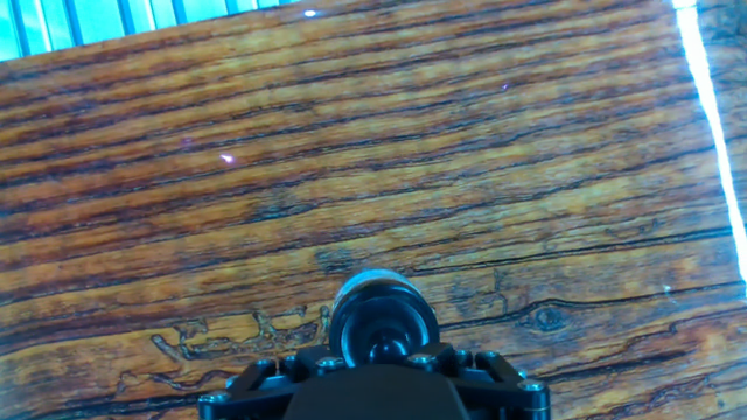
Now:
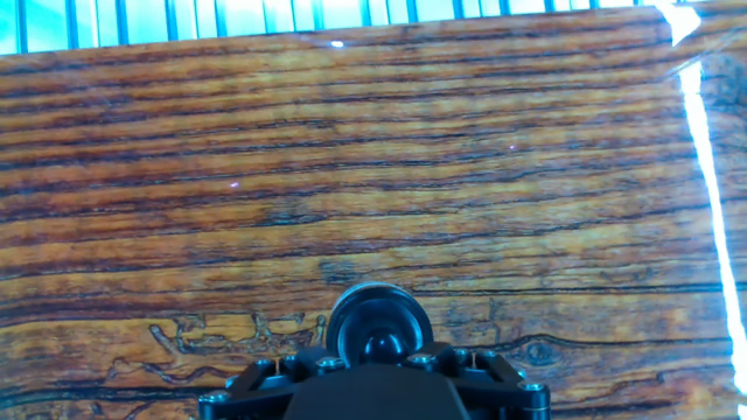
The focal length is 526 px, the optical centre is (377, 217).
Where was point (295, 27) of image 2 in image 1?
[259, 4]
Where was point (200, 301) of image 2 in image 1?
[198, 306]
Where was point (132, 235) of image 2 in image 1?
[119, 246]
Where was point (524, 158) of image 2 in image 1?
[517, 119]
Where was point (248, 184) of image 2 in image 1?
[230, 181]
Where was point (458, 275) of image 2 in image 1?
[459, 250]
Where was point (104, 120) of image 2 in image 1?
[70, 130]
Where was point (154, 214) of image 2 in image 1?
[138, 222]
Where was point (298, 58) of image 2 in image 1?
[265, 38]
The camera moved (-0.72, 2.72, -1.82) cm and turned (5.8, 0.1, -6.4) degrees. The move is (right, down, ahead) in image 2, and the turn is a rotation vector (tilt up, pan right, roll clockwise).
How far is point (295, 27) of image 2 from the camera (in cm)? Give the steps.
In image 1: (259, 4)
Lens distortion: small
Corrected for the turn = (259, 4) rotated by (-5.8, -0.1, 6.4) degrees = (283, 52)
Parallax in y = 52 - 27 = 25 px
Pixels from centre = 52 - 217 = -165 px
Depth = (focal length * move down - pixels from centre * move ahead) / parallax = (526 * 2.72 - (-165) * (-1.82)) / 25 = (1430.72 - 300.3) / 25 = 1130.42 / 25 = 45.2 cm
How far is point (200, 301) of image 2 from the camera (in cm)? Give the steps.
In image 1: (198, 306)
Lens distortion: small
Corrected for the turn = (198, 306) rotated by (-5.8, -0.1, 6.4) degrees = (181, 341)
Parallax in y = 341 - 301 = 40 px
Pixels from centre = 341 - 217 = 124 px
Depth = (focal length * move down - pixels from centre * move ahead) / parallax = (526 * 2.72 - 124 * (-1.82)) / 40 = (1430.72 - (-225.68)) / 40 = 1656.4 / 40 = 41.4 cm
